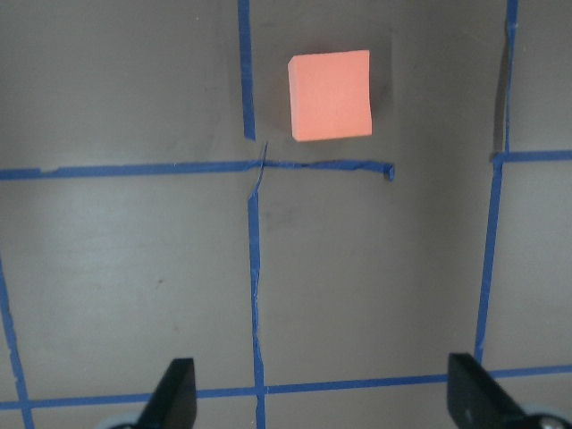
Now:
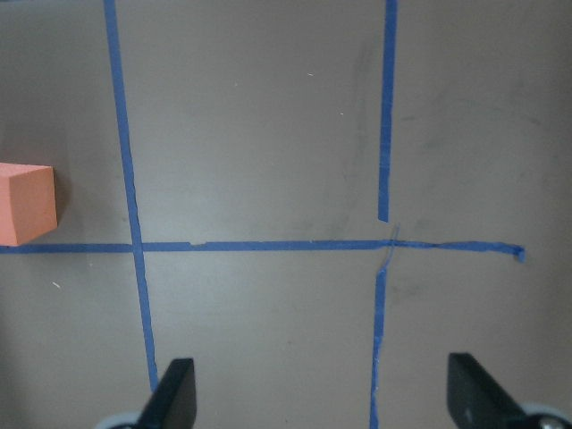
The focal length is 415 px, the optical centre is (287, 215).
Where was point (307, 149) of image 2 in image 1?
[162, 60]
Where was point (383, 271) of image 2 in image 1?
[255, 195]
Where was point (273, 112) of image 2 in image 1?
[122, 17]
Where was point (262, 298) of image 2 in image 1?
[126, 230]
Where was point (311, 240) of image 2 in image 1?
[175, 163]
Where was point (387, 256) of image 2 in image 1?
[257, 178]
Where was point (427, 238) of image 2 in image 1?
[297, 157]
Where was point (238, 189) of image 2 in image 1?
[90, 105]
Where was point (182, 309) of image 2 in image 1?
[36, 247]
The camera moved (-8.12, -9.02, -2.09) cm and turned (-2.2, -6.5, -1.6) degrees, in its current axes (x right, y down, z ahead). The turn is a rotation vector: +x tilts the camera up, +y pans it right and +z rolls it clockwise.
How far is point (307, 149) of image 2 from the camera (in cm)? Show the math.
Match in image 1: (162, 60)
Lens distortion: small
Corrected for the turn = (162, 60) rotated by (2.2, 6.5, 1.6) degrees = (215, 43)
Shift in y = 43 - 149 = -106 px
Pixels from centre = 43 - 215 = -172 px
Depth = (focal length · move down - pixels from centre · move ahead) / shift = (415 · (-9.02) - (-172) · (-2.09)) / (-106) = (-3743.3 - 359.48) / (-106) = -4102.78 / (-106) = 38.7 cm
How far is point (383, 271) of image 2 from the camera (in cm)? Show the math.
Match in image 1: (255, 195)
Lens distortion: small
Corrected for the turn = (255, 195) rotated by (2.2, 6.5, 1.6) degrees = (303, 179)
Shift in y = 179 - 271 = -92 px
Pixels from centre = 179 - 215 = -36 px
Depth = (focal length · move down - pixels from centre · move ahead) / shift = (415 · (-9.02) - (-36) · (-2.09)) / (-92) = (-3743.3 - 75.24) / (-92) = -3818.54 / (-92) = 41.5 cm
